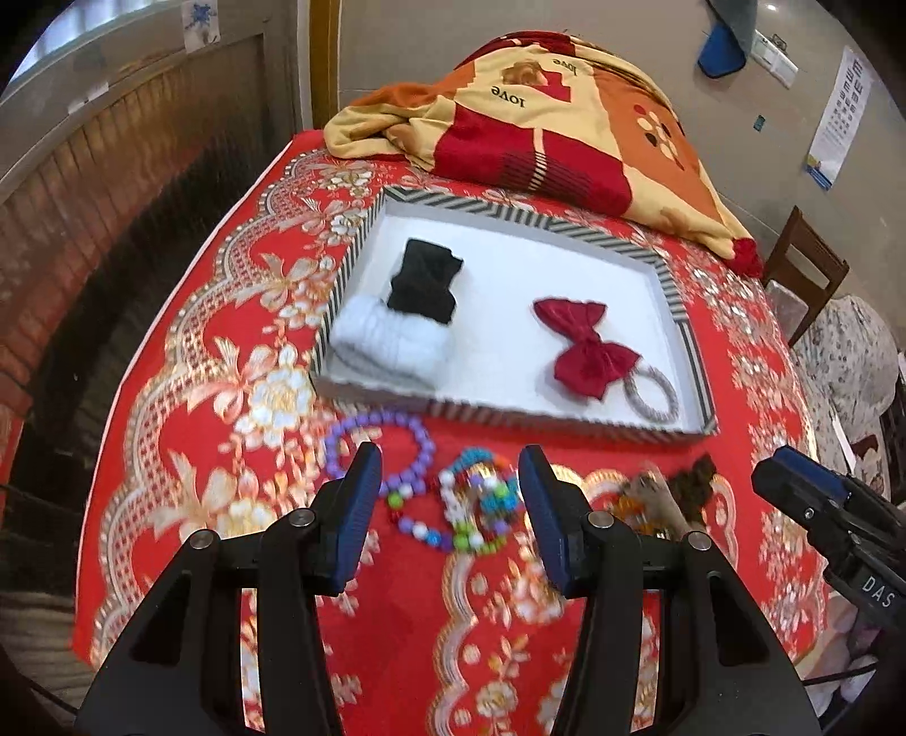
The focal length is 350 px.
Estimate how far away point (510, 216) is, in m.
0.337
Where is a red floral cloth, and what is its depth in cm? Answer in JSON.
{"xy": [435, 642], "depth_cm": 16.9}
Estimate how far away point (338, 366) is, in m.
0.236
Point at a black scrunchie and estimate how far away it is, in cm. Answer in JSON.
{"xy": [429, 266], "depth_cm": 26.5}
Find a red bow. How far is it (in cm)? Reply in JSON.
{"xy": [593, 364], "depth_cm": 25.8}
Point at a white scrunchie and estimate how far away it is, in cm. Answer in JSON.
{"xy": [385, 343], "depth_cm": 22.4}
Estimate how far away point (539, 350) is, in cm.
28.4
